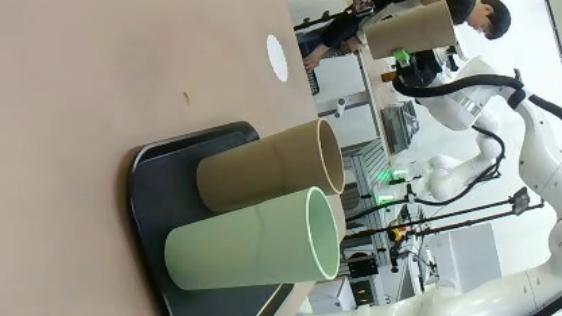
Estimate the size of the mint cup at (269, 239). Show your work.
Real size ≈ 16.6 cm
Opposite edges: (165, 252), (336, 231)
Size in pixels = sqrt((336 - 165)^2 + (252 - 231)^2) = 172 px
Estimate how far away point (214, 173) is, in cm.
52.9
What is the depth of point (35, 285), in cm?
29.7
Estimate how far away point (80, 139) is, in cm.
38.0
